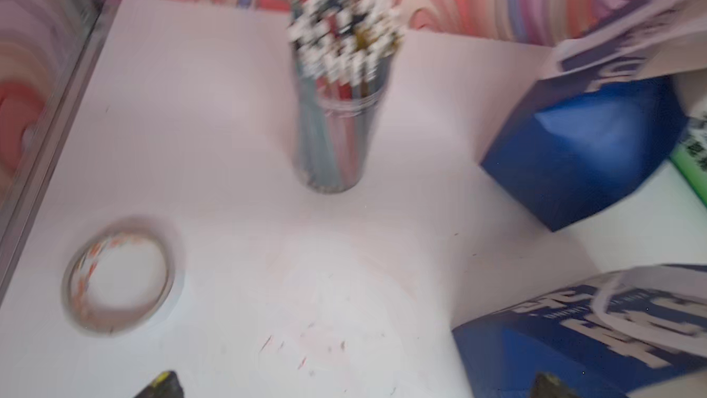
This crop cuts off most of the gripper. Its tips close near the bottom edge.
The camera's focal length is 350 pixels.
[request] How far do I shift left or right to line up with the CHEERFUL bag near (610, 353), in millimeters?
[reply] 142 millimeters to the right, more or less.
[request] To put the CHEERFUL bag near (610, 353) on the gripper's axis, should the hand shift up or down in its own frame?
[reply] It's down in the gripper's frame.
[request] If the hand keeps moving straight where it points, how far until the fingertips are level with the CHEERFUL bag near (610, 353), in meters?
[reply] 0.073 meters from the fingertips.
